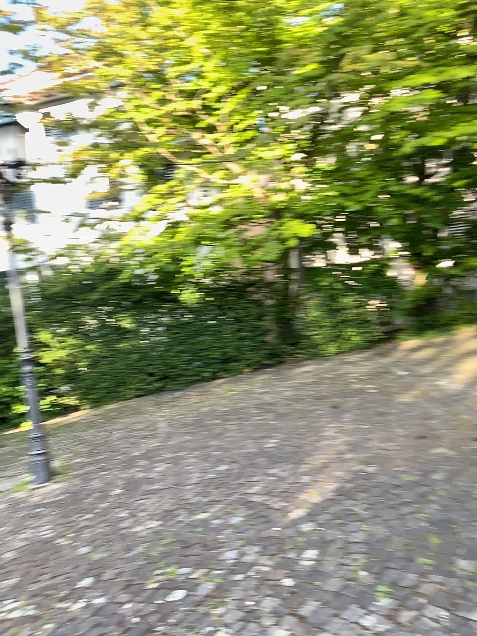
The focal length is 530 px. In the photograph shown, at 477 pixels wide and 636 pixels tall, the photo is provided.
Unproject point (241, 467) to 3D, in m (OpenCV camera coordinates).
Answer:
(0.03, 1.26, 4.25)

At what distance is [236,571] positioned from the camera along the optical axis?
2582 mm

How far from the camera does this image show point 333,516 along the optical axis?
2.93 meters

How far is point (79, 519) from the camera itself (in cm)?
376

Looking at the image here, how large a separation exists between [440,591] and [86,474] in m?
3.66

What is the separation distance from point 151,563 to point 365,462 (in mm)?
1656

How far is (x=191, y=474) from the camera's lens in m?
4.29

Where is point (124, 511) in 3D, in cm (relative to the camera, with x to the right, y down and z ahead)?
(-80, 141, 372)

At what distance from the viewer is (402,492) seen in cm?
308

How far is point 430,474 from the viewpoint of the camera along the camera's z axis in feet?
10.7

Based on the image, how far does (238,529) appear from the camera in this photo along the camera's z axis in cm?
306

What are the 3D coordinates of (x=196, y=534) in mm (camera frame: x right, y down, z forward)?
(-242, 1312, 3105)

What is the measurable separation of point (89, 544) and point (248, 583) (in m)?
1.28

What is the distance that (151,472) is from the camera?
458cm

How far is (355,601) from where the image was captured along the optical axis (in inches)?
84.3
